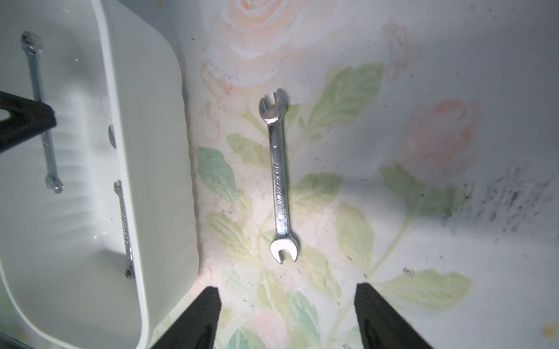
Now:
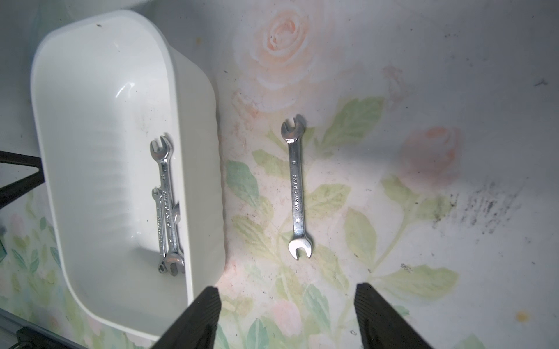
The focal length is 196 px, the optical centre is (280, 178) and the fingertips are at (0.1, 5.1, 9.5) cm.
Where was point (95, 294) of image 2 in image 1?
[44, 306]
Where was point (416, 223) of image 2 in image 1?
[421, 219]
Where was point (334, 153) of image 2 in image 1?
[323, 135]
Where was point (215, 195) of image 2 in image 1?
[184, 188]
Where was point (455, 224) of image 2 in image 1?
[470, 220]
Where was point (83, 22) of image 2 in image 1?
out of view
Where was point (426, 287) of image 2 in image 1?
[432, 295]
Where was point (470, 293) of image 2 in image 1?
[485, 302]
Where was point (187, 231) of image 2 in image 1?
[134, 228]
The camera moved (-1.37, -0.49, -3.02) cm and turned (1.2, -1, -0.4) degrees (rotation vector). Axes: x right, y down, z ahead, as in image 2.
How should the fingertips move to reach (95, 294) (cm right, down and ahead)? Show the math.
Match in image 1: (44, 306)
Lens distortion: small
Corrected for the turn = (44, 306) rotated by (-1.2, 1, 0.4) degrees = (48, 308)
Disparity in x = 48 - 95 = -47 px
Pixels from centre = 48 - 280 = -232 px
Depth = (focal length * move right - pixels from centre * move ahead) / disparity = (196 * (-1.37) - (-232) * (-3.02)) / (-47) = (-268.52 - 700.64) / (-47) = -969.16 / (-47) = 20.6 cm
Right of the camera ~ -19.5 cm
Down from the camera ~ 11.4 cm
From the fingertips = (right, down, depth) - fingertips = (-19.5, 11.4, 20.6) - (0.1, 5.1, 9.5) = (-19.6, 6.3, 11.1) cm
Between the fingers? no
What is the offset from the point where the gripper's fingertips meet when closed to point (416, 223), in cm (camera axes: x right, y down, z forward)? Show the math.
Match in image 1: (421, 219)
Lens distortion: small
Corrected for the turn = (421, 219) rotated by (-1.2, 1, 0.4) degrees = (427, 225)
Disparity in x = 427 - 416 = 11 px
Pixels from centre = 427 - 280 = 147 px
Depth = (focal length * move right - pixels from centre * move ahead) / disparity = (196 * (-1.37) - 147 * (-3.02)) / 11 = (-268.52 - (-443.94)) / 11 = 175.42 / 11 = 15.9 cm
Right of the camera ~ 11.0 cm
Down from the camera ~ 3.4 cm
From the fingertips = (right, down, depth) - fingertips = (11.0, 3.4, 15.9) - (0.1, 5.1, 9.5) = (10.9, -1.7, 6.4) cm
Between the fingers? no
